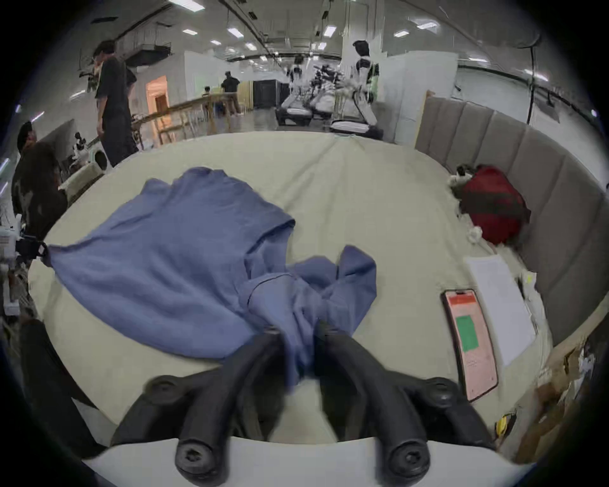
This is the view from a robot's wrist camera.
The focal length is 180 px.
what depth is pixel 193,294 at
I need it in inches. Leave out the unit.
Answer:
5.8
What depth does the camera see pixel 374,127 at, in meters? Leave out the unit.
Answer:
1.860
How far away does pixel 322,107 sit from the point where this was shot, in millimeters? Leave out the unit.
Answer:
3617
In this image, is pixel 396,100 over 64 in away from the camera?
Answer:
Yes
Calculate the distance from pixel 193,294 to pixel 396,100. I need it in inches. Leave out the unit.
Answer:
138.9
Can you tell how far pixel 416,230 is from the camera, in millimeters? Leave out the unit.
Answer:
296
